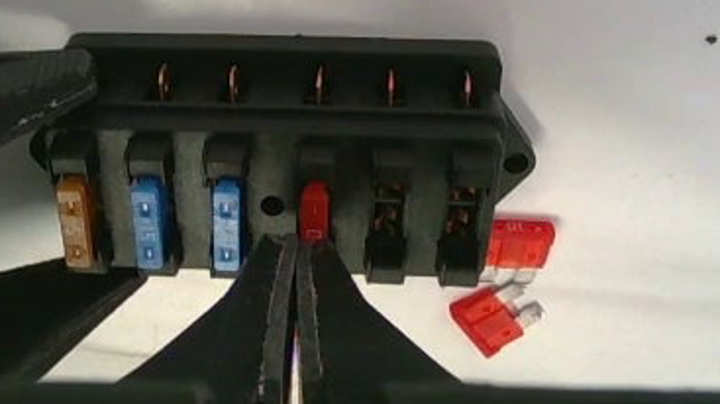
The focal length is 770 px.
Prompt: How much further along its pointing direction must the tool tip go to reach the level of the small red blade fuse seen at (520, 244)?
Response: around 0.9 inches

Prompt: How far apart sideways are the gripper tips and the small red blade fuse seen at (520, 244), and in what direction?
Response: 2.2 inches to the right

